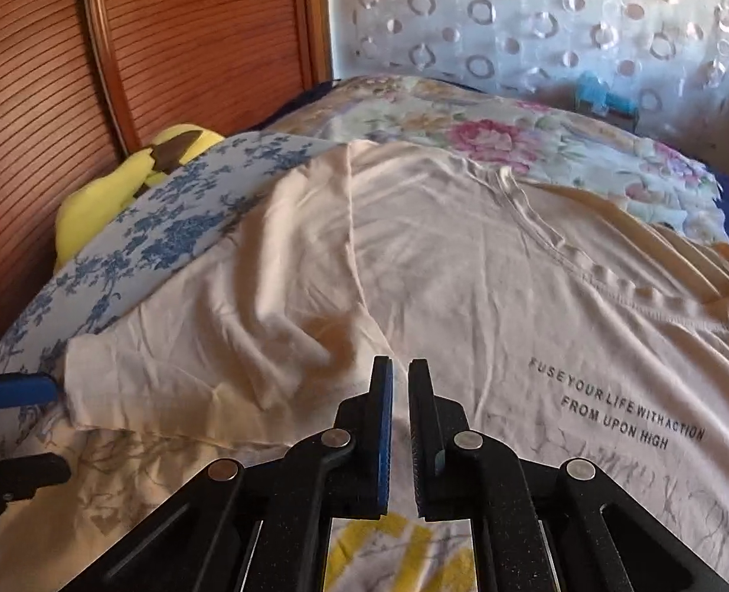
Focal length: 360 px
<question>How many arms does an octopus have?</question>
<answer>An octopus has eight arms.</answer>
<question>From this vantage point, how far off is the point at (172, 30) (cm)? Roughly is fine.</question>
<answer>Approx. 59cm</answer>
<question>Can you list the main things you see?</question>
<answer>T-shirt, floral bedding, yellow plush-like item, wooden slatted panels, patterned curtain</answer>
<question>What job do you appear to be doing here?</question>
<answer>I seem to be handling or folding a T-shirt laid out on a bed.</answer>
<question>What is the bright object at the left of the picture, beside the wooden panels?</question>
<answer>A soft yellow item with a brown patch</answer>
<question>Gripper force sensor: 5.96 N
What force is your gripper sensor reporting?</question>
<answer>5.96 N</answer>
